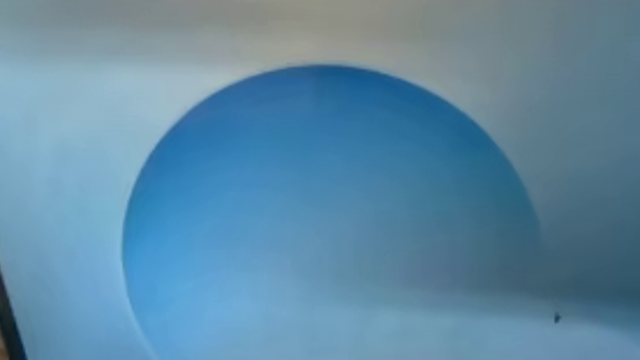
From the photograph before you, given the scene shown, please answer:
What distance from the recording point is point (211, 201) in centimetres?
8.1

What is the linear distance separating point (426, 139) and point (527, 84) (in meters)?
0.01

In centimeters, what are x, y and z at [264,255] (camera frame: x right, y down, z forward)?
(-0.6, 0.8, 8.1)

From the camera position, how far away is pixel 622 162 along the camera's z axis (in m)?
0.07

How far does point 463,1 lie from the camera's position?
72mm

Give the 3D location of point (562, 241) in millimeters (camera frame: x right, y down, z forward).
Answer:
(26, 6, 77)

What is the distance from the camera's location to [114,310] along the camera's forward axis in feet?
0.28

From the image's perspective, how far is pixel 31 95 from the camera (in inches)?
3.17

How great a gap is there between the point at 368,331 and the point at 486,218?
18 mm

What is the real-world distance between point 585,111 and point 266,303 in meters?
0.04

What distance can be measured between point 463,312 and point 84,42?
0.05 m

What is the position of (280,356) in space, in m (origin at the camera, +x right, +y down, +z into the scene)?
(-0.004, 0.020, 0.085)

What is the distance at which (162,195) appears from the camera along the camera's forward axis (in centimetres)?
8.1

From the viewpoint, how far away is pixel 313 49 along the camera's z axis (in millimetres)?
75

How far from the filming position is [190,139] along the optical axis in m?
0.08

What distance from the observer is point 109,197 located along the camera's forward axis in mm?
82
